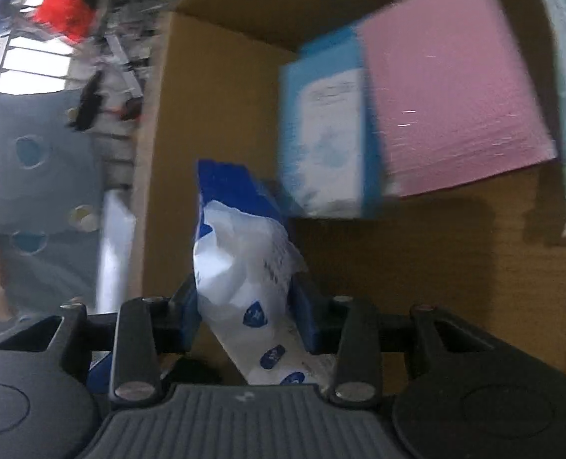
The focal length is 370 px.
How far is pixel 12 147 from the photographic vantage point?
5.592 feet

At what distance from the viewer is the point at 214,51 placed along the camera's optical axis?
0.21 m

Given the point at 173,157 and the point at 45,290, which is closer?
the point at 173,157

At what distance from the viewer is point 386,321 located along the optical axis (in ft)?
0.30

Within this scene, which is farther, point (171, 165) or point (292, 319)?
point (171, 165)

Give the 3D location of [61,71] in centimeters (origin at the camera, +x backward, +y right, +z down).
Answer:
(-191.1, -140.0, -99.7)

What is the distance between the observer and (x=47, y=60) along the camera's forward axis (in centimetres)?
184.0

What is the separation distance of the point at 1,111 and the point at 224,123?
2.23 m

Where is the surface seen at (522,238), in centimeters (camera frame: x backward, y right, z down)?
(-16.0, 12.2, 0.7)

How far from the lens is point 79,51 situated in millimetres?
1548

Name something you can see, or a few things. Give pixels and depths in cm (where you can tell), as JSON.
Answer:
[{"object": "light blue pack", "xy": [324, 134]}, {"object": "blue-and-white wipes pack", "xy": [240, 250], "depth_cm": 12.0}, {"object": "pink pack", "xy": [449, 80]}]

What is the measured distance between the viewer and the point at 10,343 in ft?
0.20

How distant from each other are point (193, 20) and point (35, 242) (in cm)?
213.2

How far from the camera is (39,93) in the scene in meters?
1.78

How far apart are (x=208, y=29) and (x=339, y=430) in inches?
9.15

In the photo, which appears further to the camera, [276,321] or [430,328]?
[276,321]

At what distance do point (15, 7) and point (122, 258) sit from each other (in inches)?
68.79

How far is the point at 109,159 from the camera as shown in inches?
82.76
